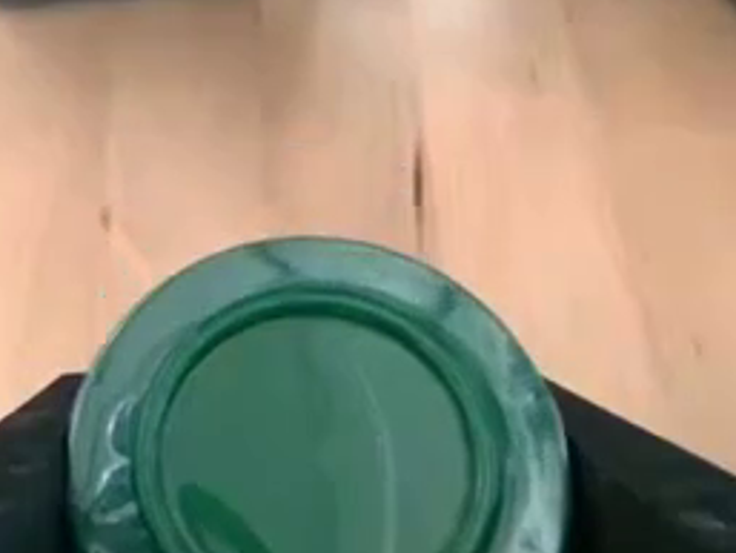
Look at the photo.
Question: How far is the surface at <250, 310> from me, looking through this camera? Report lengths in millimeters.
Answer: 82 mm

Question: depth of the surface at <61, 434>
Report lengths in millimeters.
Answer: 82 mm

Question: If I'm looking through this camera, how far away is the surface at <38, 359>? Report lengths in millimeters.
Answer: 232 mm

